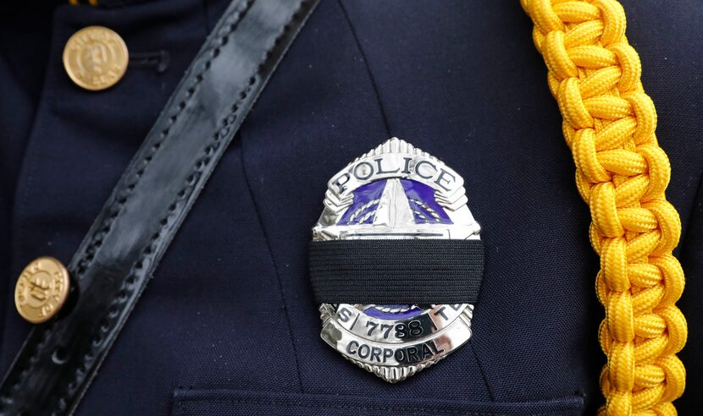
What's the camera depth reading for the brass button near (x=96, y=57) in cm? Leave out the unit. Answer: 36
What's the z-distance of the police badge near (x=389, y=266) from the camera in cm? Leave out the unit. Answer: 32
Tell me the distance from the viewpoint to point (x=341, y=343). Use cm. Leave out the unit. Answer: 32
